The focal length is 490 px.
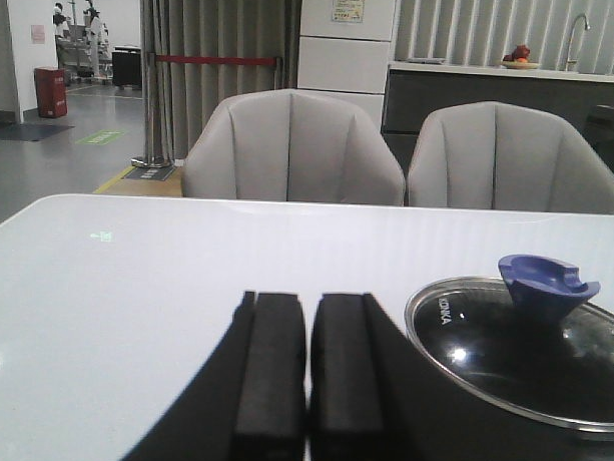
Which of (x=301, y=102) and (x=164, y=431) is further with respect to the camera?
(x=301, y=102)

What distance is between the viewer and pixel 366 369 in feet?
0.30

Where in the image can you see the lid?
[524,349]

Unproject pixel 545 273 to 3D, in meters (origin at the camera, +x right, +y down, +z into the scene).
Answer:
(0.164, 0.029, 0.341)

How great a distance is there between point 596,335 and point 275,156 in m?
0.88

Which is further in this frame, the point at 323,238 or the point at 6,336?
the point at 323,238

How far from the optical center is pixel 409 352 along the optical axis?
0.295 ft

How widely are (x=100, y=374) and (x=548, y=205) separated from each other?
1.07 meters

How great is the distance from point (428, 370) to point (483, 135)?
47.17 inches

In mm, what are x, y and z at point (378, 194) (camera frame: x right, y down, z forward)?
(158, -79, 1086)

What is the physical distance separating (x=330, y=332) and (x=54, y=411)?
1.169ft

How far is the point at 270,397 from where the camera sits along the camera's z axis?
8.1 centimetres

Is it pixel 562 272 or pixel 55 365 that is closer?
pixel 562 272

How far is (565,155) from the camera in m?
1.14

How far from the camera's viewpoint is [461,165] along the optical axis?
1168 mm

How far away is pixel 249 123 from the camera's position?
3.652ft

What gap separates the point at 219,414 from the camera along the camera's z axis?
0.07 metres

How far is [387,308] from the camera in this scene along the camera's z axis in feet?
1.80
